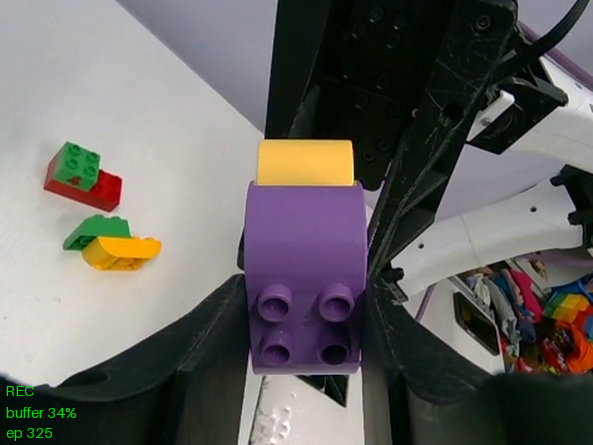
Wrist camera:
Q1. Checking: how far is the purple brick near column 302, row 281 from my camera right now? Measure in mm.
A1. 125 mm.

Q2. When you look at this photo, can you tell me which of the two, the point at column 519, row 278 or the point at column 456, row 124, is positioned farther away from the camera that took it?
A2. The point at column 519, row 278.

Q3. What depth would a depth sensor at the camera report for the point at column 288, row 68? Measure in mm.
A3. 189 mm.

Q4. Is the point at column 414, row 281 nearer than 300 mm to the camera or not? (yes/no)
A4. No.

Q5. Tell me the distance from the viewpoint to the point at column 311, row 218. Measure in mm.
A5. 125 mm.

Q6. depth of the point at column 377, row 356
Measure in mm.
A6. 90 mm.

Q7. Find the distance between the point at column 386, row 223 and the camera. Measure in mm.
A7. 176 mm.

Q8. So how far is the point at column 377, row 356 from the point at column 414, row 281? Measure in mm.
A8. 444 mm.

